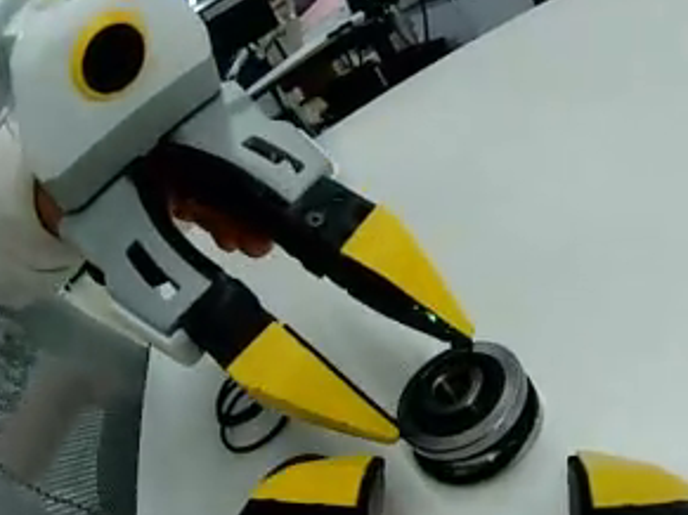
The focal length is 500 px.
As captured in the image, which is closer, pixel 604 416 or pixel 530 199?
pixel 604 416

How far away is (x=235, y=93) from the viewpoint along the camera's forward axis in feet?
0.613

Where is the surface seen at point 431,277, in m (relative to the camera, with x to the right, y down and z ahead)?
(0.026, 0.006, 0.148)

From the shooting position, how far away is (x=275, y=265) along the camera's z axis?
0.369 m

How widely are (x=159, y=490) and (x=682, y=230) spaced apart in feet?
0.866

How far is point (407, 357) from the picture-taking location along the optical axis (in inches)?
7.79

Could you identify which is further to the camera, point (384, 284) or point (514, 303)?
point (514, 303)

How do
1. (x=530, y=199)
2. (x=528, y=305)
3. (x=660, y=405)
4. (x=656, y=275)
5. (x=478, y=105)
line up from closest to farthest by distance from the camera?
(x=660, y=405)
(x=656, y=275)
(x=528, y=305)
(x=530, y=199)
(x=478, y=105)

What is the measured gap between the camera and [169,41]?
5.83 inches

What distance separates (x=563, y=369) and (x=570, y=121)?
0.202m

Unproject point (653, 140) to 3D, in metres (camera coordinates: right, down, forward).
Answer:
(0.155, -0.059, 0.214)

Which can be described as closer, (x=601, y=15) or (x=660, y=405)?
(x=660, y=405)

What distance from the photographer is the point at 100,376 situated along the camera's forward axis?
0.339m

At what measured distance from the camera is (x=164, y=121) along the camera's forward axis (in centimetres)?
16.6

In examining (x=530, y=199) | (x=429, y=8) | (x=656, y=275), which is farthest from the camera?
(x=429, y=8)

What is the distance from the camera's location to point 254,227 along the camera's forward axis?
187 millimetres

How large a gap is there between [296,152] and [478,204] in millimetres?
132

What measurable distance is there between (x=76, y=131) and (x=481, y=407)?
0.145m

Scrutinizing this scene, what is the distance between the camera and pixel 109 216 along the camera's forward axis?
0.525ft

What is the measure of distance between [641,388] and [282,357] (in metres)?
0.102

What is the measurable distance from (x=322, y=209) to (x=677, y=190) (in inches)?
5.74

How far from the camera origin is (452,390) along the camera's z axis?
0.141 m

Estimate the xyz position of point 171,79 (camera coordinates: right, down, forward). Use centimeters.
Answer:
(-6.1, -5.7, 15.5)
